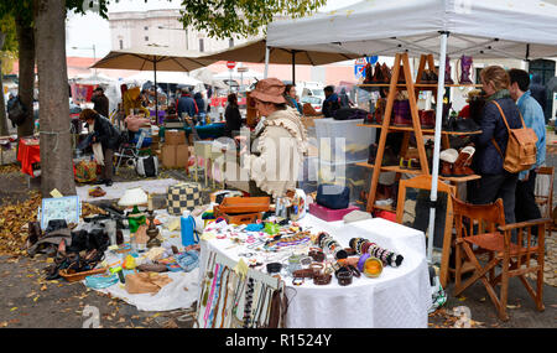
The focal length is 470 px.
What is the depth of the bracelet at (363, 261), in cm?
261.5
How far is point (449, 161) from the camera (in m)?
4.730
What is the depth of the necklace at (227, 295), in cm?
271.8
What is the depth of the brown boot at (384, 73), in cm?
544.3
